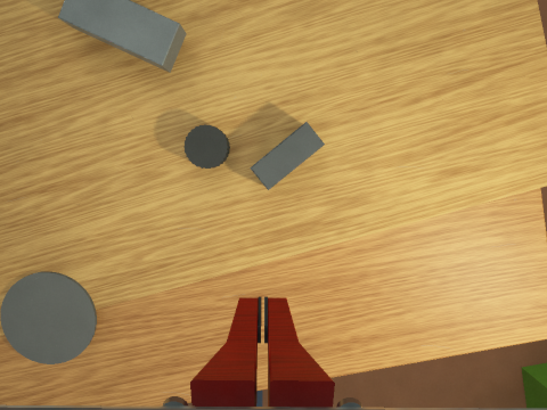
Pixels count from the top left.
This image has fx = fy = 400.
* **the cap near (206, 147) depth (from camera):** 0.363 metres
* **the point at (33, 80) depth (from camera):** 0.379 metres
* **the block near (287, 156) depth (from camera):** 0.358 metres
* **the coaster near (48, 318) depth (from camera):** 0.401 metres
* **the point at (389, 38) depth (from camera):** 0.380 metres
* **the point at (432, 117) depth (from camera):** 0.388 metres
